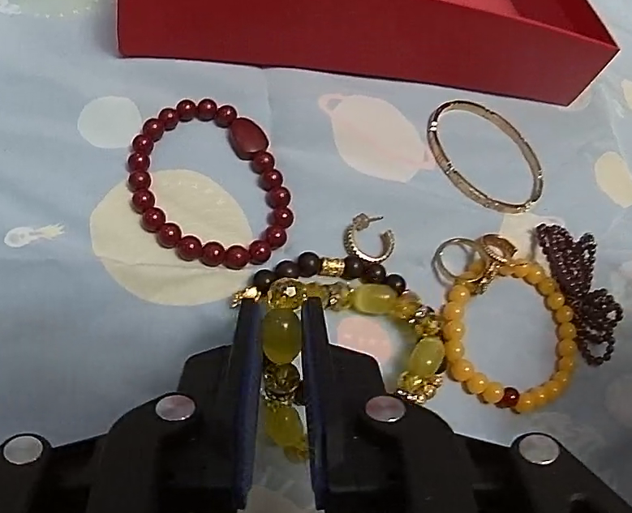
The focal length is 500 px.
| measured depth of point [201, 211] | 16.4 centimetres |
| measured depth of point [102, 411] | 13.0 centimetres |
| measured depth of point [350, 481] | 6.8 centimetres |
| measured depth of point [445, 147] | 20.9 centimetres |
